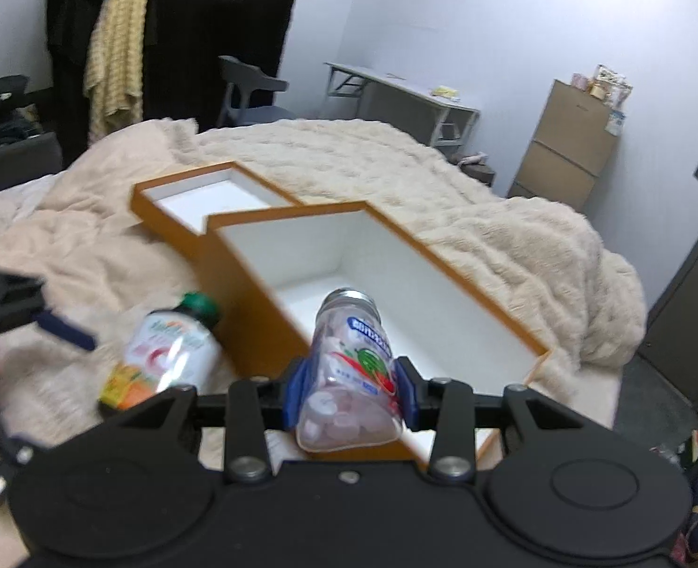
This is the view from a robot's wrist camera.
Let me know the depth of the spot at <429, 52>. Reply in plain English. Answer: It's 168.5 centimeters away.
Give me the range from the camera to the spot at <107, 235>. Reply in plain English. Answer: About 31.5 centimeters from the camera.
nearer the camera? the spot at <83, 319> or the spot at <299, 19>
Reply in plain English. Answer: Looks like the spot at <83, 319>.
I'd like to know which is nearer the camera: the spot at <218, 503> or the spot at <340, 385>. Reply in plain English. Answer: The spot at <218, 503>.
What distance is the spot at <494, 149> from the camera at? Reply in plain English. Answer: Its depth is about 177.6 centimeters.
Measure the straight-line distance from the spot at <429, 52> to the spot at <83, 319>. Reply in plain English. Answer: That's roughly 211.8 centimeters.
